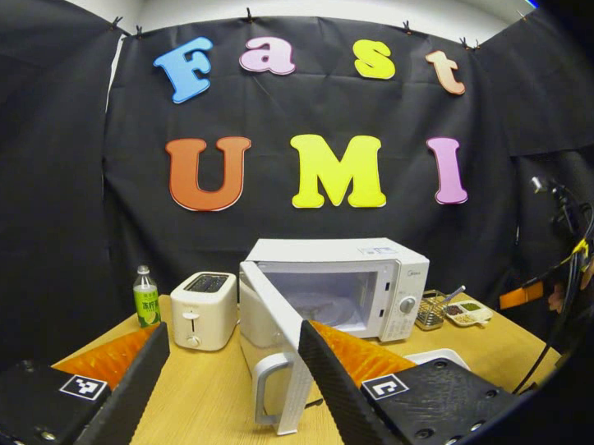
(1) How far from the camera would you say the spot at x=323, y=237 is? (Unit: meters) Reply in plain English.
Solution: The range from the camera to the spot at x=323, y=237 is 0.879 meters.
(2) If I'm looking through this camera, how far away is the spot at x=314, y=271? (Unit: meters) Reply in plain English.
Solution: By my estimate, the spot at x=314, y=271 is 0.504 meters from the camera.
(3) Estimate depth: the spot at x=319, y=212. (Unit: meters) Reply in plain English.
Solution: The spot at x=319, y=212 lies at roughly 0.873 meters from the camera.
